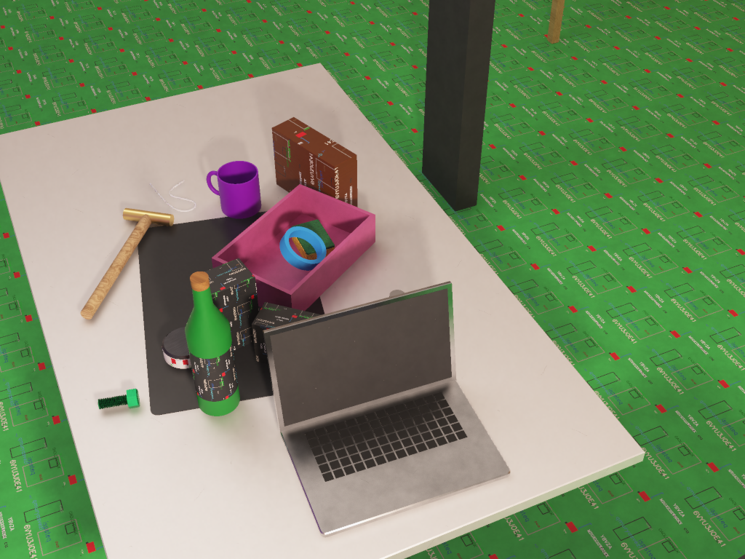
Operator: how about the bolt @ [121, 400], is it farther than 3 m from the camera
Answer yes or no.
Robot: No.
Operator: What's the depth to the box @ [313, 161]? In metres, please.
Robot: 2.08 m.
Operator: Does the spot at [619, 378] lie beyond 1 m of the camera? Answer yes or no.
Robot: Yes.
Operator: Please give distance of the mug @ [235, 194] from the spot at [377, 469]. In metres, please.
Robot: 0.76 m.
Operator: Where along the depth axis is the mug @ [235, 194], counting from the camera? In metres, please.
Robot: 2.10 m.
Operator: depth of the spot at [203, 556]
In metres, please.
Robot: 1.51 m.
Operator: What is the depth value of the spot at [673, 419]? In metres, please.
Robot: 2.51 m.
